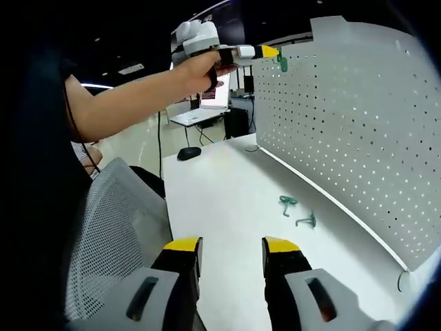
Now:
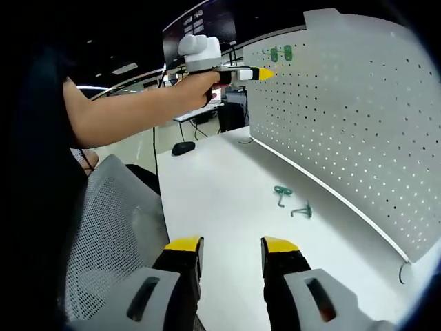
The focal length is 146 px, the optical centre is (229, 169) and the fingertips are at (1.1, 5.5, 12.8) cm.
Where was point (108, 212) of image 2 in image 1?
[112, 215]
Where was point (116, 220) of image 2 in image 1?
[120, 223]
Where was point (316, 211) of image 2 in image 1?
[320, 221]
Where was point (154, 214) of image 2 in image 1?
[159, 218]
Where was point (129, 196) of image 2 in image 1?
[134, 199]
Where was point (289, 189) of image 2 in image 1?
[294, 199]
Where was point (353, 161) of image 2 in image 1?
[357, 173]
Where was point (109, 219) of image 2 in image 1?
[113, 222]
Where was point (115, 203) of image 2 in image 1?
[120, 205]
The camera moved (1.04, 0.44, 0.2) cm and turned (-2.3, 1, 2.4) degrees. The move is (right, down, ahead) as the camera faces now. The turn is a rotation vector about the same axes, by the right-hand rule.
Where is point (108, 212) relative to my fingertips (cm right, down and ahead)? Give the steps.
Match in image 1: (112, 215)
Lens distortion: too large to triangulate
Estimated depth ≈ 17.6 cm
Right of the camera ≈ -20.5 cm
Down from the camera ≈ 7.4 cm
From the fingertips = (right, down, depth) - fingertips = (-20.5, 7.4, 17.6) - (1.1, 5.5, 12.8) = (-21.6, 1.9, 4.8) cm
If I closed now, would that point be between the fingertips? no
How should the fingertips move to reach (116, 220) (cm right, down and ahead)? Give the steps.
Match in image 1: (120, 223)
Lens distortion: too large to triangulate
Estimated depth ≈ 18.2 cm
Right of the camera ≈ -19.3 cm
Down from the camera ≈ 8.7 cm
From the fingertips = (right, down, depth) - fingertips = (-19.3, 8.7, 18.2) - (1.1, 5.5, 12.8) = (-20.4, 3.2, 5.4) cm
If I closed now, would that point be between the fingertips? no
